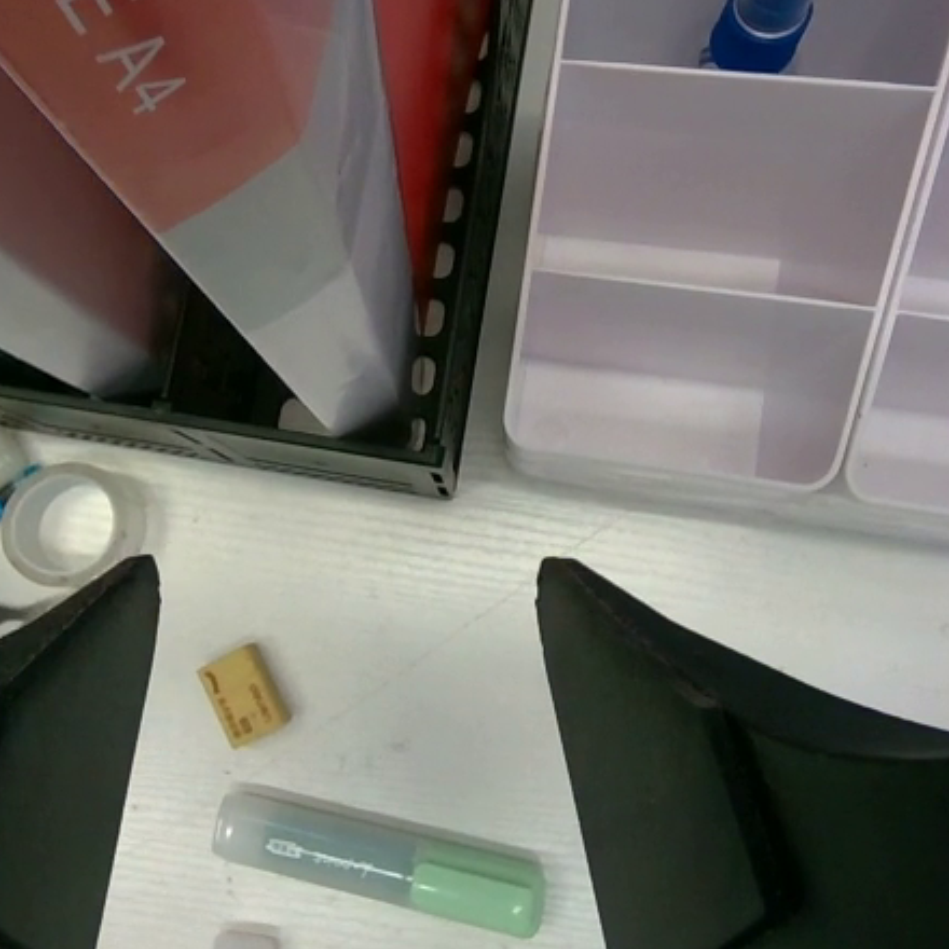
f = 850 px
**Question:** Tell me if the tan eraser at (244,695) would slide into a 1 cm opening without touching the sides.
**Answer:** No

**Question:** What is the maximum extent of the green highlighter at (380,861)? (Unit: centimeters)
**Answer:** Approx. 11.9 cm

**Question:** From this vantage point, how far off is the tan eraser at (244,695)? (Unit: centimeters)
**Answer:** Approx. 31.0 cm

